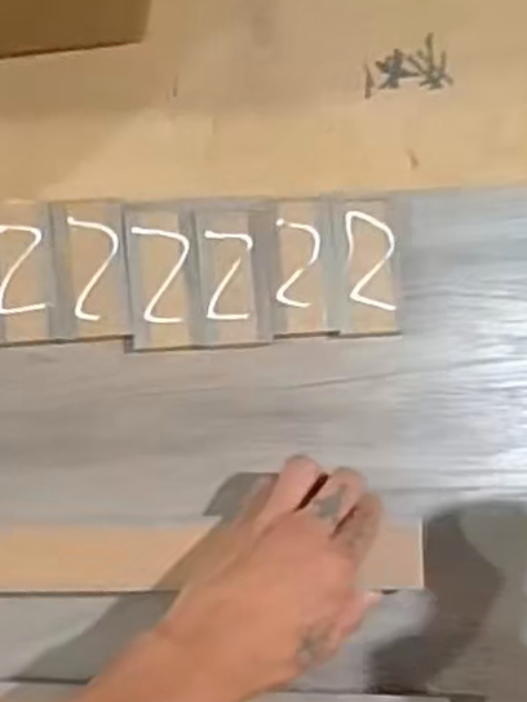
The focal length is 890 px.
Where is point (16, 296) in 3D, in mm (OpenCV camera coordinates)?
(-138, -31, 493)

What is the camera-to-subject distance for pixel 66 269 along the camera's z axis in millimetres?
501

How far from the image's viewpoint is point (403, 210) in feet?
1.785

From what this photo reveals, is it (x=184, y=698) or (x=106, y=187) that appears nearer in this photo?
(x=184, y=698)

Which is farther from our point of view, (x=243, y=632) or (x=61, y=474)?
(x=61, y=474)

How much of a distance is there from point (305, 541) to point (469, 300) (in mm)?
196

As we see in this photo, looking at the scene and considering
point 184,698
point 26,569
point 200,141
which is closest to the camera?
point 184,698

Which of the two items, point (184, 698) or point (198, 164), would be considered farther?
point (198, 164)

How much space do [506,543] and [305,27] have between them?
0.334m

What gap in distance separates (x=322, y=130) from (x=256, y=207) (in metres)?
0.073

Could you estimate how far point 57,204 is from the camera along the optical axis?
20.00 inches

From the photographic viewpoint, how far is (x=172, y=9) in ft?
1.839

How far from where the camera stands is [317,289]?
52.7 cm

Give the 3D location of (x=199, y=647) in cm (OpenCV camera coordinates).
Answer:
(-2.9, 13.6, 39.7)

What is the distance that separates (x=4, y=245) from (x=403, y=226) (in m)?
0.231

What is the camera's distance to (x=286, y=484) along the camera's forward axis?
0.465 metres

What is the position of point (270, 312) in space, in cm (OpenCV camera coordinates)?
(0.3, -2.1, 52.0)

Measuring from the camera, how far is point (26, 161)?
1.739 ft

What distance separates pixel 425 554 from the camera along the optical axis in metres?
0.500

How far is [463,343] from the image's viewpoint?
1.768ft

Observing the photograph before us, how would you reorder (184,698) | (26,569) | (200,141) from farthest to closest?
(200,141)
(26,569)
(184,698)

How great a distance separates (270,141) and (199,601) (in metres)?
0.286

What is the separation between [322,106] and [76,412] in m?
0.240
